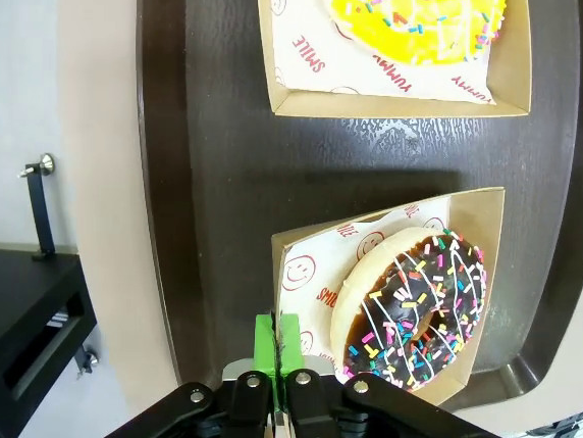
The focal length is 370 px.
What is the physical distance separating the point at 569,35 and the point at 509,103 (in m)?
0.091

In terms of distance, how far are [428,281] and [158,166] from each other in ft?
0.479

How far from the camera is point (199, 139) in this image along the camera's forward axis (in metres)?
0.196

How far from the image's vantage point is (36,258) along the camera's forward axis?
3.463 ft

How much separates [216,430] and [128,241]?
0.526ft

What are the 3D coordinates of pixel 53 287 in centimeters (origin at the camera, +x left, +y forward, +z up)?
(68.0, 89.1, -19.4)

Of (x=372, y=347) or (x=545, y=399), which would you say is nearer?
(x=372, y=347)

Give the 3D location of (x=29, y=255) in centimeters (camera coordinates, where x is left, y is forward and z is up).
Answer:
(93.1, 107.5, -12.8)

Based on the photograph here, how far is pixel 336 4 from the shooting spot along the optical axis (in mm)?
144

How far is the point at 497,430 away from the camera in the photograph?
294mm

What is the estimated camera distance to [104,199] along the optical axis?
210 millimetres

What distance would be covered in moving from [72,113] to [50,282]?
3.142 feet

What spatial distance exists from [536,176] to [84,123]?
11.27 inches

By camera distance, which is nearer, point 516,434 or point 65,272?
point 516,434

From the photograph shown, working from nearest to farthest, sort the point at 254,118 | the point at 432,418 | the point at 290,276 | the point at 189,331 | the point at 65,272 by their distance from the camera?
the point at 432,418, the point at 290,276, the point at 254,118, the point at 189,331, the point at 65,272

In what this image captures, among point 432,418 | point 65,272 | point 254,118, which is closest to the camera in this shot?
point 432,418

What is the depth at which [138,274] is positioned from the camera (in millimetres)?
228

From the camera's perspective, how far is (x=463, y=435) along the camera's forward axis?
0.234 feet

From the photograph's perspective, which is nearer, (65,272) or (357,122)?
(357,122)

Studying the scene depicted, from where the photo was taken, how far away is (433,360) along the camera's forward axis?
6.93 inches

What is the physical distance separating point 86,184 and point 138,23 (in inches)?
4.18

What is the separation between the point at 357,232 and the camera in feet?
0.544

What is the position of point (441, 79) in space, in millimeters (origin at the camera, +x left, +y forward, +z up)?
(-81, 178, 75)
